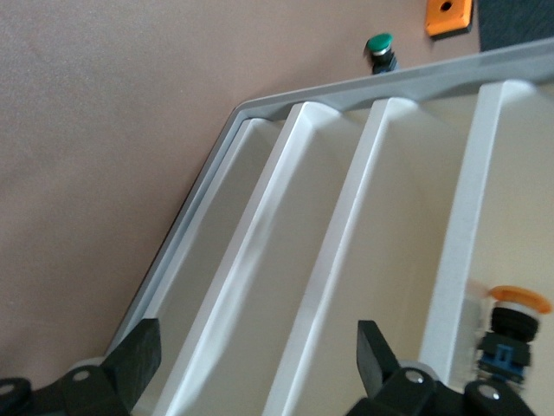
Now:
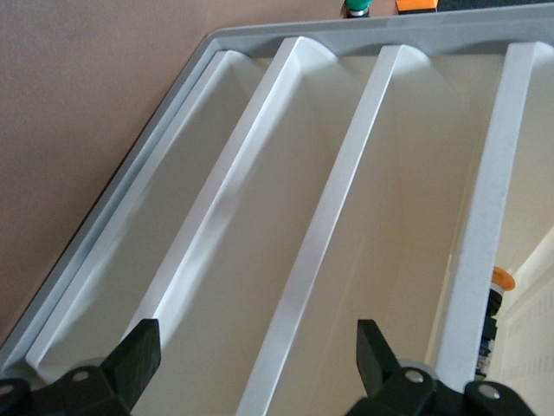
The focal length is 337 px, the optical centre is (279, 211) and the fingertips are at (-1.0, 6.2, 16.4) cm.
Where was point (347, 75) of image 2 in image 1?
[353, 125]
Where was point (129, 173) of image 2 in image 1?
[186, 216]
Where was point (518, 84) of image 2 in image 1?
[487, 123]
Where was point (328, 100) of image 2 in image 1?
[342, 146]
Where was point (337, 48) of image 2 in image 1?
[340, 106]
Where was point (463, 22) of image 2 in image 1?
[439, 72]
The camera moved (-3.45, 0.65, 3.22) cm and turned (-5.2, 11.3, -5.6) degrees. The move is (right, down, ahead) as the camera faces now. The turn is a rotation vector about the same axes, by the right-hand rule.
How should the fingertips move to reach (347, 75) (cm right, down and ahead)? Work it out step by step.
Same point in image 1: (353, 125)
Lens distortion: small
With the camera's turn undone = (353, 125) rotated by (5.2, -11.3, 5.6) degrees = (296, 99)
Shift in x = 296 - 347 = -51 px
Pixels from centre = 296 - 279 = 17 px
Depth = (focal length · move right - pixels from centre · move ahead) / shift = (337 · (-3.45) - 17 · 3.22) / (-51) = (-1162.65 - 54.74) / (-51) = -1217.39 / (-51) = 23.9 cm
Right of the camera = (x - centre x) · depth / focal length = (347 - 279) · 23.9 / 337 = 4.8 cm
Down from the camera = (y - centre y) · depth / focal length = (75 - 211) · 23.9 / 337 = -9.6 cm
Offset = (right, down, depth) - fingertips = (4.8, -9.6, 23.9) - (-1.0, 6.2, 16.4) = (5.8, -15.8, 7.5) cm
Would closing now pinch that exact spot? no
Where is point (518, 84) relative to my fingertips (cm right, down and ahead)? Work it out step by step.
Same point in image 1: (487, 123)
Lens distortion: small
With the camera's turn undone = (487, 123) rotated by (5.2, -11.3, 5.6) degrees = (416, 116)
Shift in x = 416 - 518 = -102 px
Pixels from centre = 416 - 279 = 137 px
Depth = (focal length · move right - pixels from centre · move ahead) / shift = (337 · (-3.45) - 137 · 3.22) / (-102) = (-1162.65 - 441.14) / (-102) = -1603.79 / (-102) = 15.7 cm
Right of the camera ≈ 11.3 cm
Down from the camera ≈ -6.0 cm
Offset = (right, down, depth) - fingertips = (11.3, -6.0, 15.7) - (-1.0, 6.2, 16.4) = (12.3, -12.2, -0.7) cm
Would closing now pinch that exact spot? no
